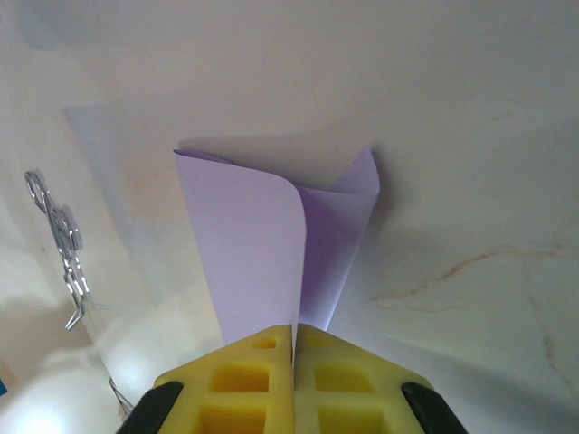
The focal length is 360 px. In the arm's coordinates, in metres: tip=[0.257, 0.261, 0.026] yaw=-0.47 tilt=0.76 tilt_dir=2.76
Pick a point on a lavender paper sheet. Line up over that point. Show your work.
Lavender paper sheet: at (278, 240)
Going straight down, the gripper lands at: (328, 314)
Error right in the image ≈ -0.019 m
Error up in the image ≈ 0.018 m
Image right, in the arm's axes = (cos(yaw), sin(yaw)) = (cos(-0.47), sin(-0.47)) = (0.892, -0.453)
Image up, in the arm's axes = (-sin(yaw), cos(yaw)) = (0.453, 0.892)
Move = error right × image right + error up × image up = -0.019 × (0.892, -0.453) + 0.018 × (0.453, 0.892) = (-0.009, 0.025) m
Goal = tip + move = (0.257, 0.261) + (-0.009, 0.025) = (0.248, 0.286) m
Length of the move = √((-0.009)² + 0.025²) = 0.027 m
Already lined up (within 0.02 m)? 0.027 ≥ 0.02, so no
